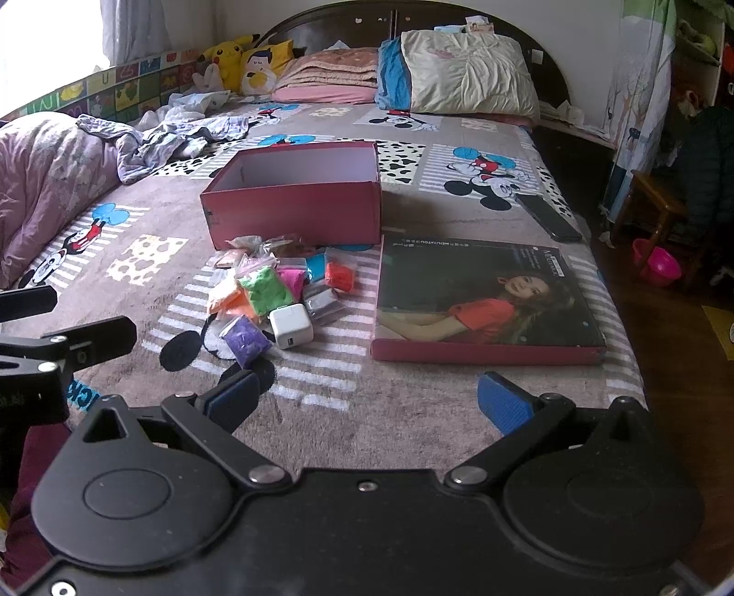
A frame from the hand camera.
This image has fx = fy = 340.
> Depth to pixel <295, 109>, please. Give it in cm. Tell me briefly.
That's 129.9 cm.
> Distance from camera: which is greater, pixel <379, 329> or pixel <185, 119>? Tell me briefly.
Farther: pixel <185, 119>
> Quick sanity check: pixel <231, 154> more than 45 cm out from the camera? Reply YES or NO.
YES.
